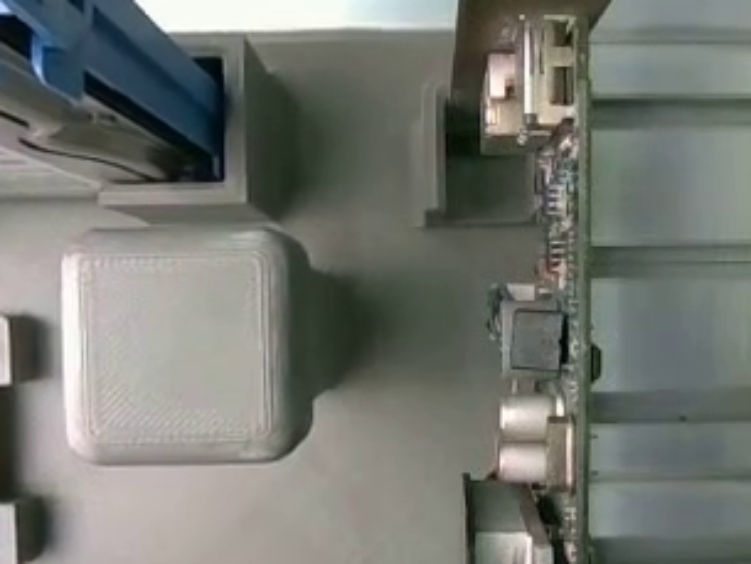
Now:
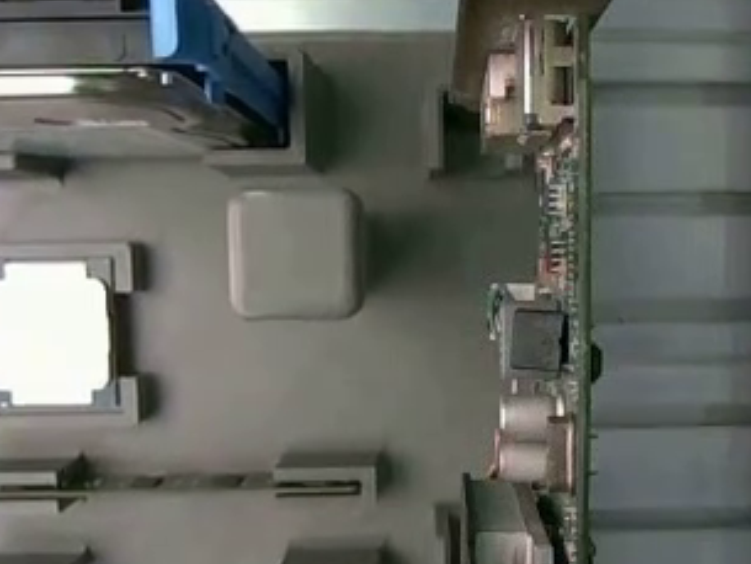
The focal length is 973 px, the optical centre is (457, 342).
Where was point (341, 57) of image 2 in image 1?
[306, 62]
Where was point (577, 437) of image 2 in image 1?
on the gripper
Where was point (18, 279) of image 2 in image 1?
out of view
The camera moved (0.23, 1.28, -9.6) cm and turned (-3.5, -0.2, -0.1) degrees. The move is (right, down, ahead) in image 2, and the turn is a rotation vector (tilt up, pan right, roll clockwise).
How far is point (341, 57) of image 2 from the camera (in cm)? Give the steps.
Match in image 1: (306, 62)
Lens distortion: small
With the camera's turn undone = (306, 62) rotated by (3.5, 0.2, 0.1) degrees = (307, -4)
Disparity in y = -4 - 57 = -61 px
Pixels from centre = -4 - 342 = -346 px
Depth = (focal length × move down - pixels from centre × move ahead) / disparity = (973 × 1.28 - (-346) × (-9.6)) / (-61) = (1245.44 - 3321.6) / (-61) = -2076.16 / (-61) = 34.0 cm
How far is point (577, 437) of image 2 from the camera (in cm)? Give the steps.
Match in image 1: it moves with the camera, so can't triangulate
Depth by eye ≈ 13.9 cm
